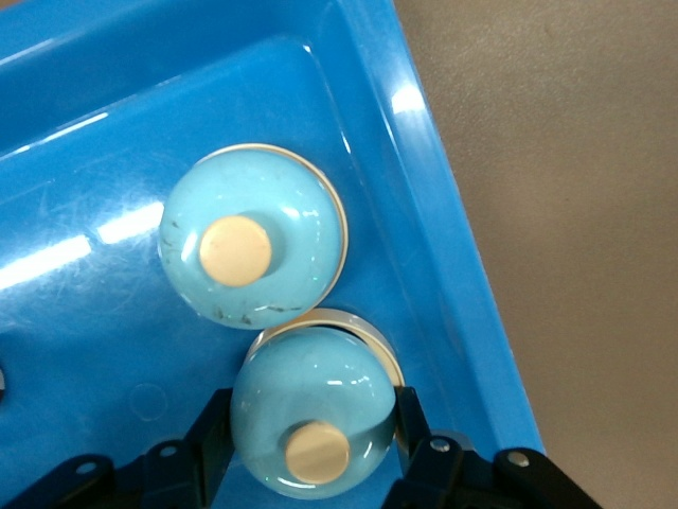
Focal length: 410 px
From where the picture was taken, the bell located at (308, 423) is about 12.2 centimeters away.
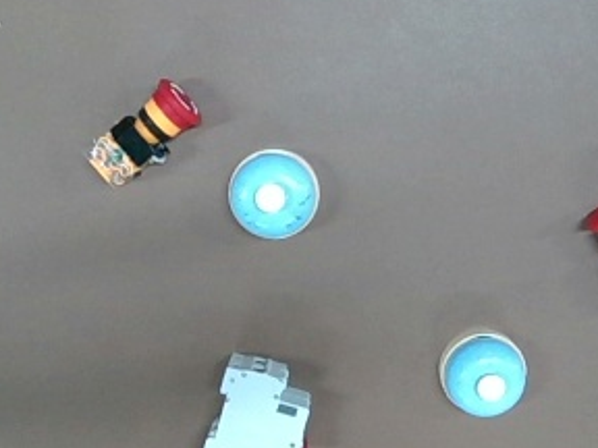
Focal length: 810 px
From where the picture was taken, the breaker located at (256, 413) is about 57.5 centimeters away.
